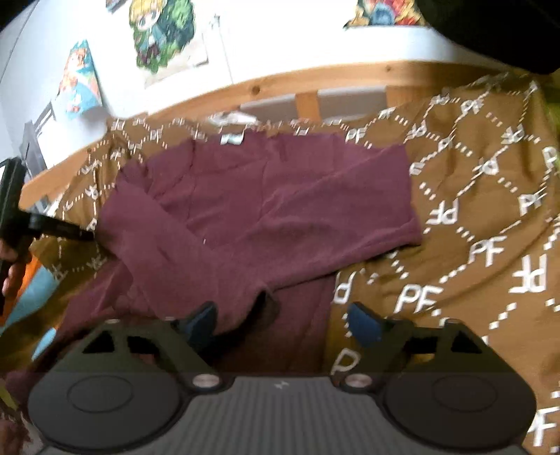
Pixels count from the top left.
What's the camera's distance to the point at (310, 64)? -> It's roughly 482 mm from the lens.
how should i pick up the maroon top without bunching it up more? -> grip it by both shoulders and lift it slowly so the fabric hangs straight.
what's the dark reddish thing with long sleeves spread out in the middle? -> a maroon sweatshirt
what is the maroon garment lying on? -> a brown patterned bedspread
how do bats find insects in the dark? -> most of them use echolocation, making high-pitched calls and listening for the echoes.
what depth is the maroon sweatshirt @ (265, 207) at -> Estimated at 309 mm.
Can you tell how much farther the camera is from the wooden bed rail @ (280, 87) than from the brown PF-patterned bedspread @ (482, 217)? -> The wooden bed rail @ (280, 87) sits 292 mm further back.
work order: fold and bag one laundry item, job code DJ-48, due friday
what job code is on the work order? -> DJ-48
